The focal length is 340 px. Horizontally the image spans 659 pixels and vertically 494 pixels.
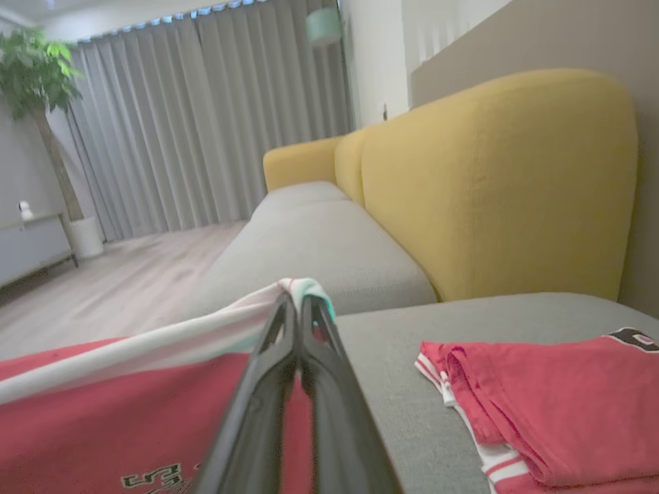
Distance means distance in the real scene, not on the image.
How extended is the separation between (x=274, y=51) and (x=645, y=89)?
3.53m

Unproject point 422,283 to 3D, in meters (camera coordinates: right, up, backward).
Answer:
(0.189, -0.075, -0.711)

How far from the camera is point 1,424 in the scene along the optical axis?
10.9 centimetres

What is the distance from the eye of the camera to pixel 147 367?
0.11 m

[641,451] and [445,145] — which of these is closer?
[641,451]

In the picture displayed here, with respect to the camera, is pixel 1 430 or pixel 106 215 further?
pixel 106 215

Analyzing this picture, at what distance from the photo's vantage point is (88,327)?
1.47m

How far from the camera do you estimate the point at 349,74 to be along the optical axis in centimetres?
353.5

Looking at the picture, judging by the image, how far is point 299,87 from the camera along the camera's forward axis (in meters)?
3.60

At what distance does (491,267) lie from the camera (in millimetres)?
625

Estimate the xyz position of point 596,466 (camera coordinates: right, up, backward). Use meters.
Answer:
(0.165, -0.136, -0.206)

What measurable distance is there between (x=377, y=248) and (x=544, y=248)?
0.35 metres

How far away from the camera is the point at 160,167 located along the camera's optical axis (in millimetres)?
3636

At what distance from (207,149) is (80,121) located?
138.3 centimetres

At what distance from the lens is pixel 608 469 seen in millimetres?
205

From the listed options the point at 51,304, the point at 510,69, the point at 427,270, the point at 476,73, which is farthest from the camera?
the point at 51,304

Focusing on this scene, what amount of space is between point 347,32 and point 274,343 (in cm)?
380.7

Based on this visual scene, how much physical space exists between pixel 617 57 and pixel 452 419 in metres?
0.71

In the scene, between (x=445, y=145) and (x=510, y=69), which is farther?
(x=510, y=69)

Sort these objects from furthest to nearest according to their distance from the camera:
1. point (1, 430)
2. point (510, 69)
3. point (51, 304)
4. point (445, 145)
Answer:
point (51, 304) > point (510, 69) > point (445, 145) > point (1, 430)

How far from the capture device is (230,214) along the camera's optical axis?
383.2cm

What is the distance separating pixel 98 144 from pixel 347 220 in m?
3.62

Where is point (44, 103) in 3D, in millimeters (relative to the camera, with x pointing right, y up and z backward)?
(-2435, 1240, -2719)
